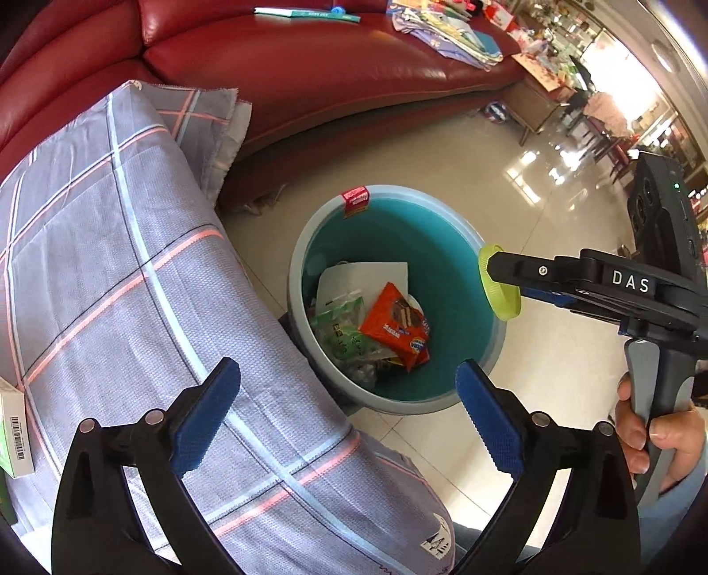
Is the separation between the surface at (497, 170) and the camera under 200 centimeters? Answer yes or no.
yes

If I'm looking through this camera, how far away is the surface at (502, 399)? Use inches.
3.0 inches

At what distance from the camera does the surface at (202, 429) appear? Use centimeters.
7.2 centimeters

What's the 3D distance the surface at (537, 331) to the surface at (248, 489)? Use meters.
1.037 meters

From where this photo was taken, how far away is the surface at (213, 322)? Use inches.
5.7 inches

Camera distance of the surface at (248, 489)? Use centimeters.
11.6 centimeters

